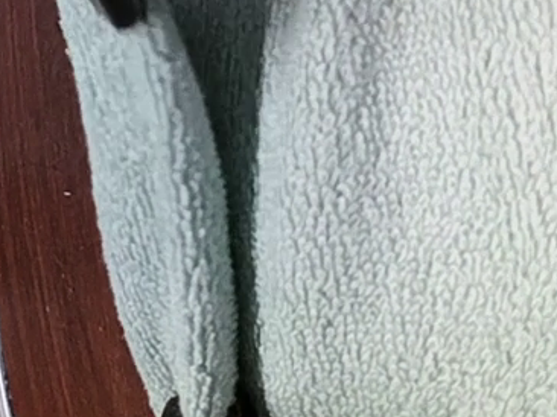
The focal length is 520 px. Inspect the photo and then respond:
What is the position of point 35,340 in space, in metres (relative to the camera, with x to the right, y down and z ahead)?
(-0.083, 0.048, 0.163)

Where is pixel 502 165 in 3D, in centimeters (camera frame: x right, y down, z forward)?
(2.7, -0.5, 5.9)

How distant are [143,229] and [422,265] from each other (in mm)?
45

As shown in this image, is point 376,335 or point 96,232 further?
point 96,232

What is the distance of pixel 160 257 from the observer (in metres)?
0.082

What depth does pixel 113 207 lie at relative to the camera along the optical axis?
0.087m

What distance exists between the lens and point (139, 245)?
85 millimetres

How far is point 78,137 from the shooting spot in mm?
135

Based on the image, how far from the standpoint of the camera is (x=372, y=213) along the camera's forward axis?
0.069 metres

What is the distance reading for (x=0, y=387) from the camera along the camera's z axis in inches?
7.51

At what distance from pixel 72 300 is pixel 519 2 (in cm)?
13.8

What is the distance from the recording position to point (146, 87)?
0.077 meters

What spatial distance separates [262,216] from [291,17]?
3.0cm

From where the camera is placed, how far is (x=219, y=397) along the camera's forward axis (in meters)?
0.081

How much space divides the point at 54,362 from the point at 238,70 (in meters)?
0.124

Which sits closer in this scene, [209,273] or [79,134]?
[209,273]

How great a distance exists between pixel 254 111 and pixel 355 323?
3.6 cm

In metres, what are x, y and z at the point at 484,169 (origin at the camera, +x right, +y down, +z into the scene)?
(0.026, -0.004, 0.061)

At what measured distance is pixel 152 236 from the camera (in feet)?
0.270

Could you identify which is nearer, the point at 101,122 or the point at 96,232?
the point at 101,122

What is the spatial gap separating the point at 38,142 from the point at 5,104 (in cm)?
3.3
